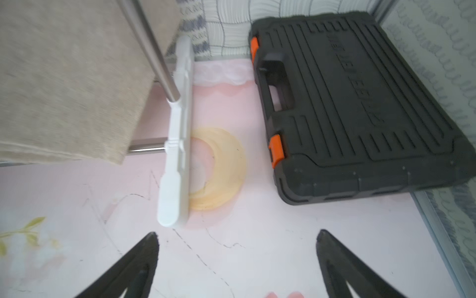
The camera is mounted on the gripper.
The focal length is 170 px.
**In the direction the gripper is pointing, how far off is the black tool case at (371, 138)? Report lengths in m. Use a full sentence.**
Along the gripper's pointing direction, the black tool case at (371, 138) lies ahead of the fingertips by 0.160 m.

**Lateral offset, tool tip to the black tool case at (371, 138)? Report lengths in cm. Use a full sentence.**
Laterally, the black tool case at (371, 138) lies away from the gripper tips by 19.5 cm to the right.

